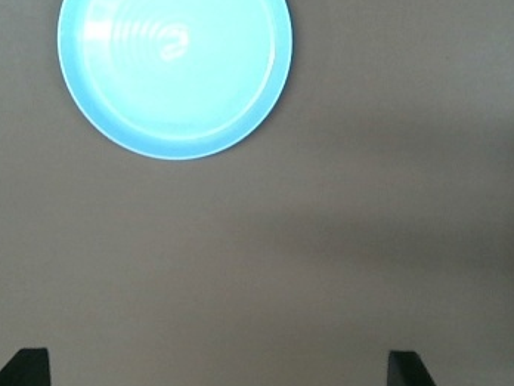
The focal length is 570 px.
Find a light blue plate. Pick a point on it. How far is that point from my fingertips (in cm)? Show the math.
Where the fingertips would meet: at (218, 382), depth ≈ 16.4 cm
Light blue plate: at (176, 27), depth ≈ 46.1 cm
Forward = object depth − fingertip depth = 46.1 − 16.4 = 29.7 cm
Right of the fingertips ≈ -5.2 cm
Down from the fingertips ≈ -17.4 cm
Distance = √(forward² + right² + down²) = √(29.7² + (-5.2)² + (-17.4)²) = 34.8 cm
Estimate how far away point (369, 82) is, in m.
0.474
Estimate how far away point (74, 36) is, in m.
0.456
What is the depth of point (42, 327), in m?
0.508
